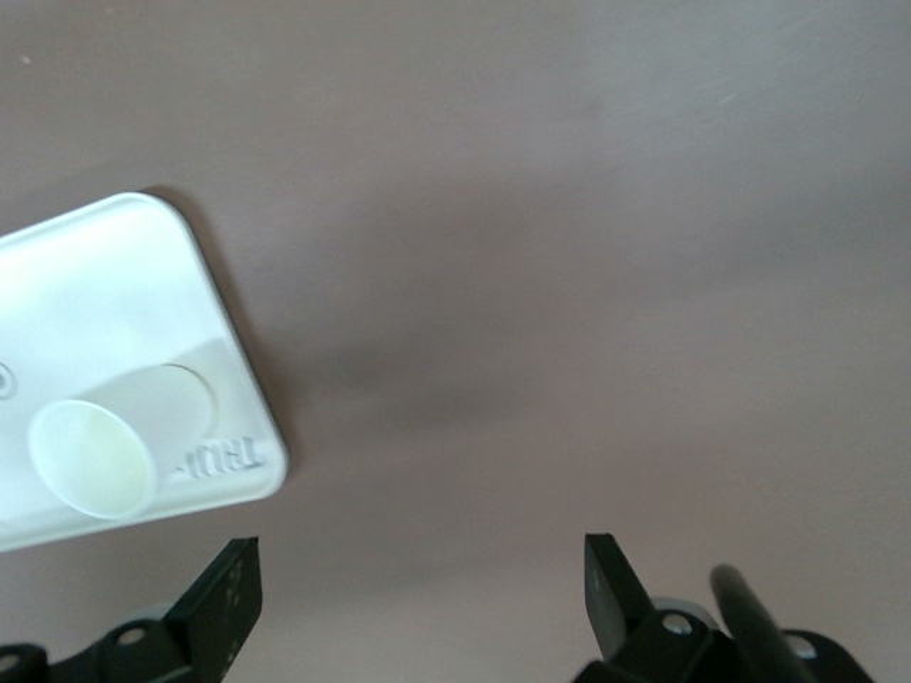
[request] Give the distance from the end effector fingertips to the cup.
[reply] About 251 millimetres
